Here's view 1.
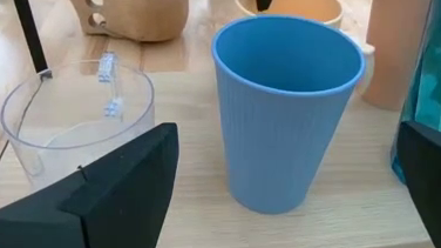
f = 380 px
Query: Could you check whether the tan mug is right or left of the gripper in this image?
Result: left
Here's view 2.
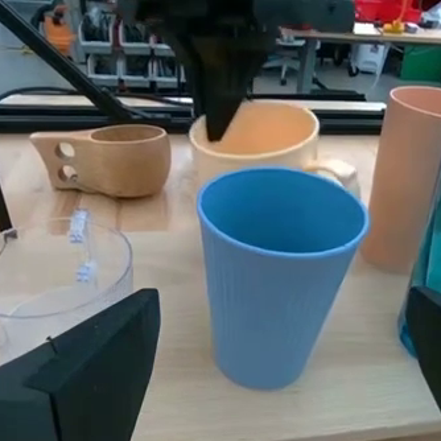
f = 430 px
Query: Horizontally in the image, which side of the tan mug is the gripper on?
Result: right
